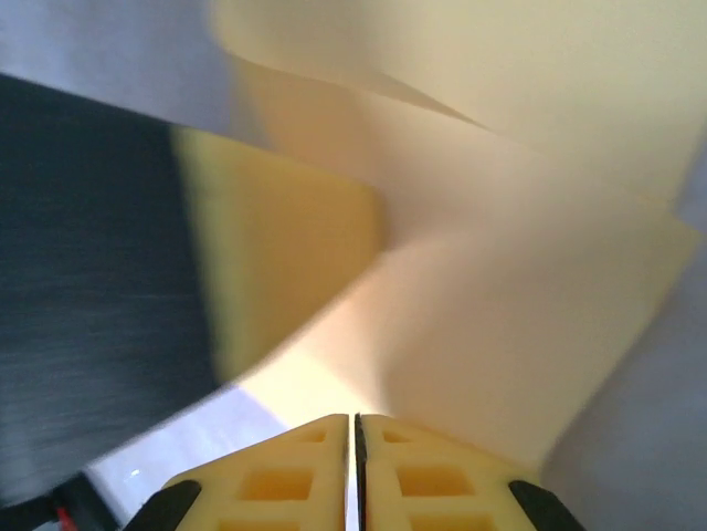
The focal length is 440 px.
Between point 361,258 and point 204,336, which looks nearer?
point 204,336

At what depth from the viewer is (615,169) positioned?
0.060 metres

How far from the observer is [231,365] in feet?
0.201

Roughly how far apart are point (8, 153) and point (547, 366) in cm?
8.2

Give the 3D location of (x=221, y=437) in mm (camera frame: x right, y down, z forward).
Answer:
(-48, 61, 157)

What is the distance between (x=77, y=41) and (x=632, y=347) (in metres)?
0.187

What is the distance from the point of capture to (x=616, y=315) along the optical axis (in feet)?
0.213

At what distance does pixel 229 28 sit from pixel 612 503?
124mm

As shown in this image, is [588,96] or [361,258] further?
[361,258]

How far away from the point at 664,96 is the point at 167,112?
12.1 centimetres

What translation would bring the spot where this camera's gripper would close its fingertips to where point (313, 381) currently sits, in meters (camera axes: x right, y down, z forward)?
(-0.011, -0.006, 0.021)

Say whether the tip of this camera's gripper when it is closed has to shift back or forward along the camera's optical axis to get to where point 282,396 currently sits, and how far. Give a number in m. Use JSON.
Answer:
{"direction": "forward", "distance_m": 0.033}

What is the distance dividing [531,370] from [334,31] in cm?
7.3

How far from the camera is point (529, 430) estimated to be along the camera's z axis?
79mm

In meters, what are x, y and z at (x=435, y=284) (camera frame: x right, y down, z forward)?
(0.016, 0.003, 0.084)

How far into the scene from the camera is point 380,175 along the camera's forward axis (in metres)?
0.085

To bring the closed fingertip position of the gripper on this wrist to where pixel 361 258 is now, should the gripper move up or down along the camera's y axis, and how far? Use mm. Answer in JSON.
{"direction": "up", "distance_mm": 38}

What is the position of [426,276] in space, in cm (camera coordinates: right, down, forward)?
(1.4, 0.1, 8.4)

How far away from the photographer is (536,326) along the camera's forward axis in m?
0.073

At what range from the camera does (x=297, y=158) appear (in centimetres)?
9.8

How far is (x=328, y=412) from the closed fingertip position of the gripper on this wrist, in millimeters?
22

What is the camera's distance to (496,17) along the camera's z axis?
0.065m

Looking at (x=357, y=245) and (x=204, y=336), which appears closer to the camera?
(x=204, y=336)

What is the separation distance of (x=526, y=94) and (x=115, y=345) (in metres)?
0.068

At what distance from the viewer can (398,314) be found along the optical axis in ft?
0.300
